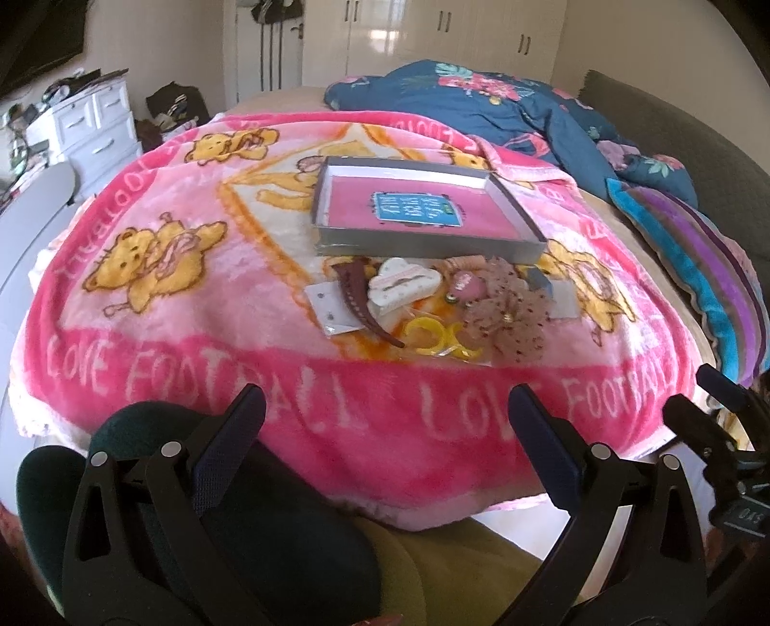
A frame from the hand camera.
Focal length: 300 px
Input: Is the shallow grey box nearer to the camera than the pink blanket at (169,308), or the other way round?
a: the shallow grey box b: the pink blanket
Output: b
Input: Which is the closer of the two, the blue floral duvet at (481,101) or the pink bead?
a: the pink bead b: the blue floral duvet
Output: a
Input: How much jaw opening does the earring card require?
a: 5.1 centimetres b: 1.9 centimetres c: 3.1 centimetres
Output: c
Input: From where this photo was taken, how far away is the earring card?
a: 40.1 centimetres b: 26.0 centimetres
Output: b
